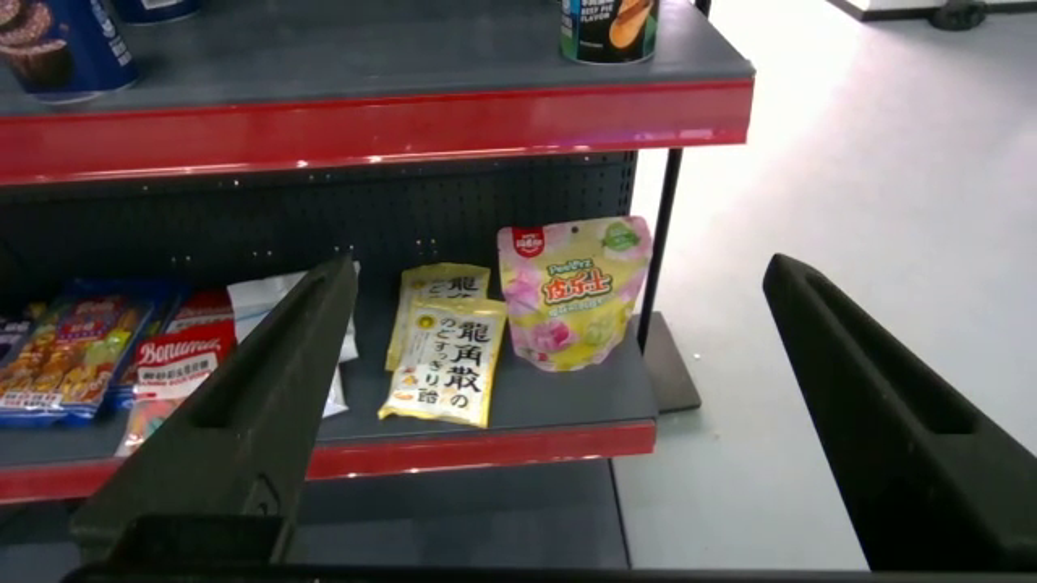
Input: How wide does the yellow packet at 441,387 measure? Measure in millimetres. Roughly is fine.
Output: 118 mm.
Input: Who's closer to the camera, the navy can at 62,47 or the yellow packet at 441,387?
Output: The navy can.
